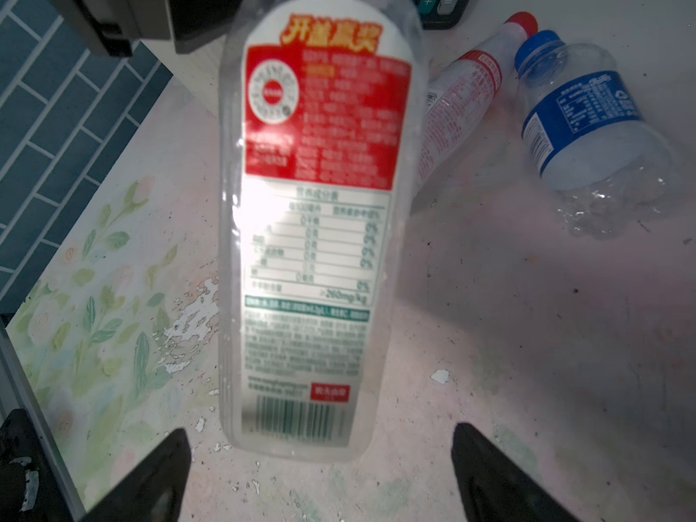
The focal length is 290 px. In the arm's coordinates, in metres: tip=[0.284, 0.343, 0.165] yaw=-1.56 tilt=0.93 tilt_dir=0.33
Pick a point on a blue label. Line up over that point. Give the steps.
Blue label: at (593, 102)
Going straight down, the gripper lands at: (392, 419)
Gap right in the image ≈ 0.150 m
Gap up in the image ≈ 0.168 m
Image right, in the arm's axes = (cos(yaw), sin(yaw)) = (cos(-1.56), sin(-1.56)) = (0.011, -1.000)
Image up, in the arm's axes = (-sin(yaw), cos(yaw)) = (1.000, 0.011)
Move = gap right · image right + gap up · image up = 0.150 · (0.011, -1.000) + 0.168 · (1.000, 0.011) = (0.170, -0.148) m
Target = tip + move = (0.284, 0.343) + (0.170, -0.148) = (0.454, 0.195) m
Length of the move = √(0.170² + (-0.148)²) = 0.225 m
Lined up before the move (within 0.02 m)? 0.225 ≥ 0.02, so no
